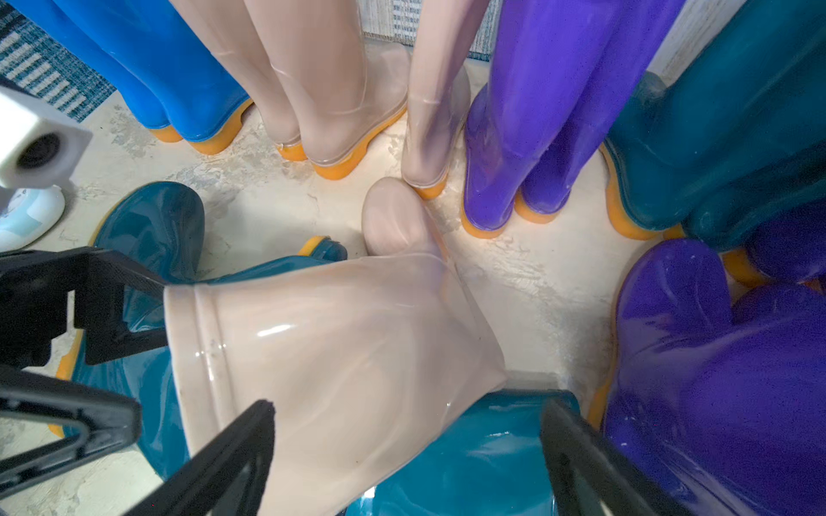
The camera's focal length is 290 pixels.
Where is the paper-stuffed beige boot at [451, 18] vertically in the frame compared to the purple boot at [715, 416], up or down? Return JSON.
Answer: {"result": "up"}
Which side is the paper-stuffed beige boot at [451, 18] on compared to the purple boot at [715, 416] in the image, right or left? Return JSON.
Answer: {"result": "left"}
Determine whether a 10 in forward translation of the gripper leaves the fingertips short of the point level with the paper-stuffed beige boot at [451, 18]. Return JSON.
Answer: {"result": false}
